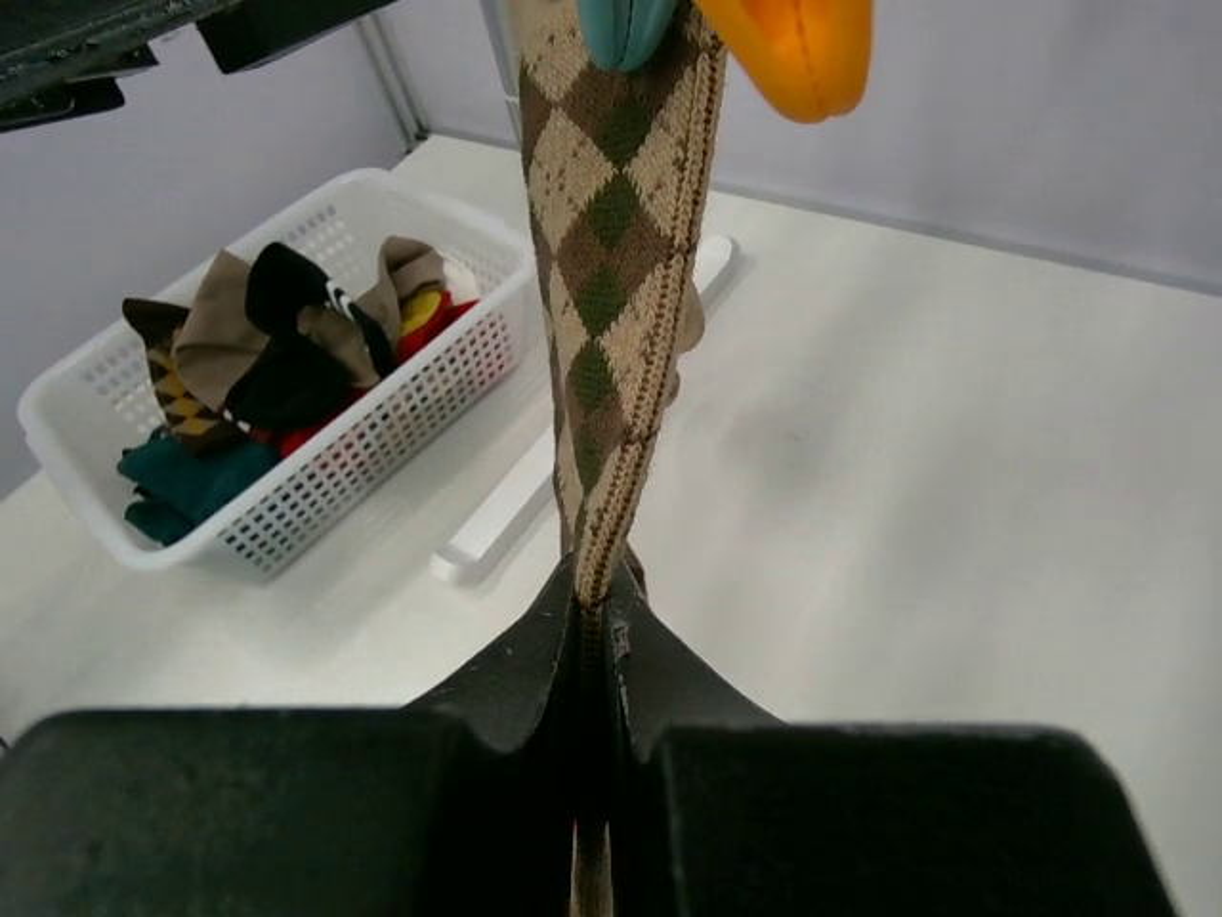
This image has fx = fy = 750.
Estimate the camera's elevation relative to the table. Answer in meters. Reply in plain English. The camera is 0.427 m above the table.
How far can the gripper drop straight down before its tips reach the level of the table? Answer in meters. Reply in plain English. The tool tip's height over the table is 0.300 m.
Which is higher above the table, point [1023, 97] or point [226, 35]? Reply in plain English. The one that's higher is point [226, 35].
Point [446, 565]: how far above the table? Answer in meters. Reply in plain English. Measured up from the table, point [446, 565] is at 0.025 m.
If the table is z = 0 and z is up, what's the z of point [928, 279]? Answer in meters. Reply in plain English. Measured up from the table, point [928, 279] is at 0.000 m.
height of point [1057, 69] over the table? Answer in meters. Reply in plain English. Relative to the table, the height of point [1057, 69] is 0.132 m.
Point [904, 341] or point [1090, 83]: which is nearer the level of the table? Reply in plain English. Of point [904, 341] and point [1090, 83], point [904, 341] is lower.
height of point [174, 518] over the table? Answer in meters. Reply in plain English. Point [174, 518] is 0.071 m above the table.
